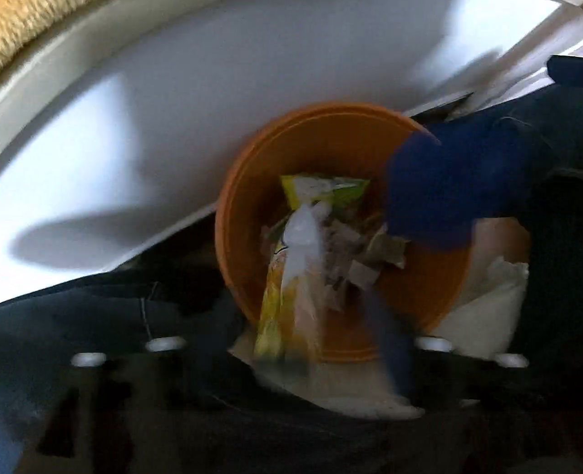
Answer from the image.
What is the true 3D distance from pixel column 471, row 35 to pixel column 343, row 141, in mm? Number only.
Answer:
210
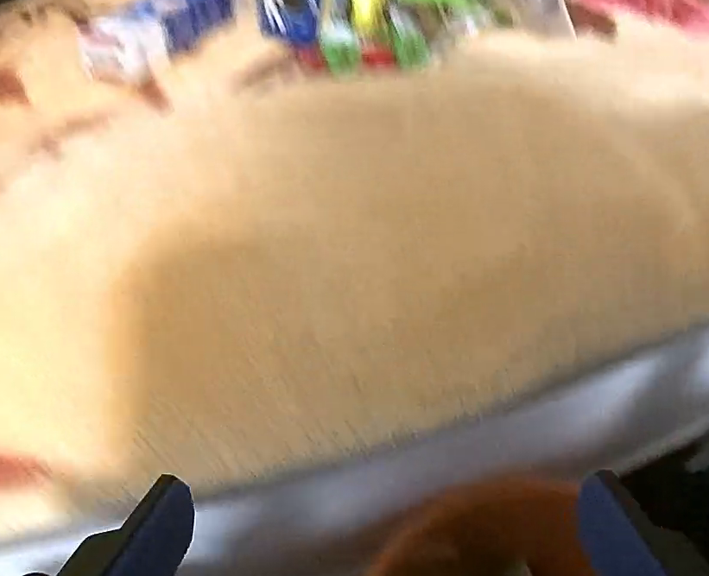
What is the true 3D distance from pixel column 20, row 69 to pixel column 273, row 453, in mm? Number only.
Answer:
361
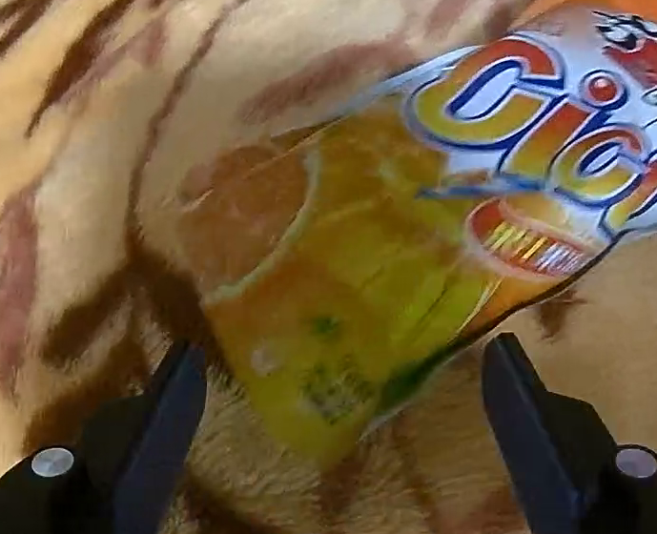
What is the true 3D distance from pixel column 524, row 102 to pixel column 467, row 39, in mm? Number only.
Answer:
63
